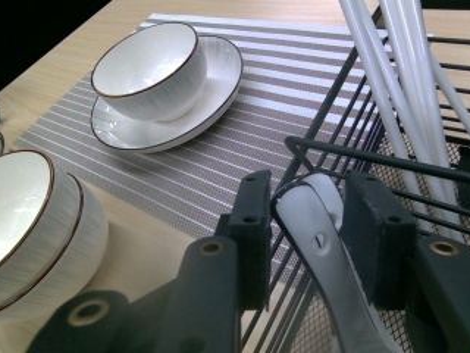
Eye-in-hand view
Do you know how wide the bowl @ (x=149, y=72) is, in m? Around 0.117 m.
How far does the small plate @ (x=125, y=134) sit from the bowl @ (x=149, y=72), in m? Around 0.073 m.
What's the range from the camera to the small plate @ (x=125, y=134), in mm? Around 353 mm.
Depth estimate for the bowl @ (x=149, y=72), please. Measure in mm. Around 349 mm.
